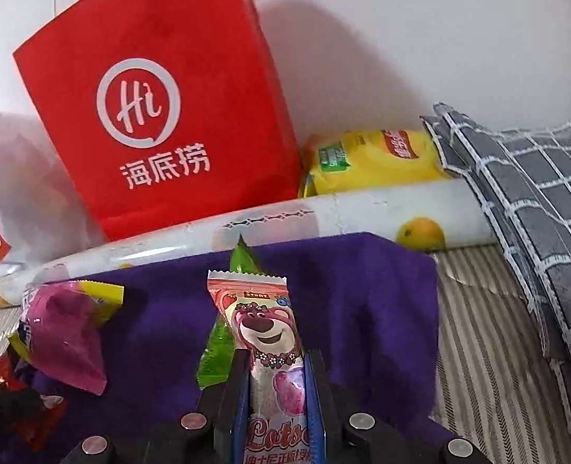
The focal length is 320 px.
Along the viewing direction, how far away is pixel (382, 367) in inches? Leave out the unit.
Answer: 6.0
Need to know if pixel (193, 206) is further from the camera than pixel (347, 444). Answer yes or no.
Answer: yes
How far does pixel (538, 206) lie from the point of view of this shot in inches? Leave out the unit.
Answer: 6.4
